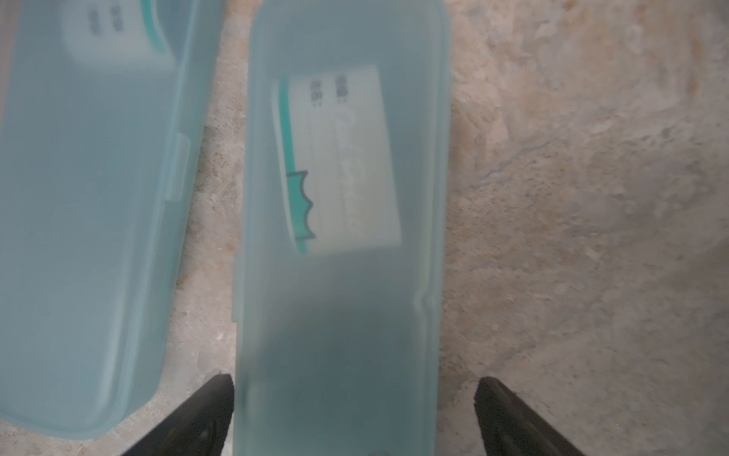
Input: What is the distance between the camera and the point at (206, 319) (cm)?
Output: around 12cm
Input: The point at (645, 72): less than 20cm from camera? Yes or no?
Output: yes
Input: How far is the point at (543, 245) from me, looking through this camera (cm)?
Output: around 11cm
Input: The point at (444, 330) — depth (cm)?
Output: around 11cm
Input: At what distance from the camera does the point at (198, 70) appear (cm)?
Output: around 11cm
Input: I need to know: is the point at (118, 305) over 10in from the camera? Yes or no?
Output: no
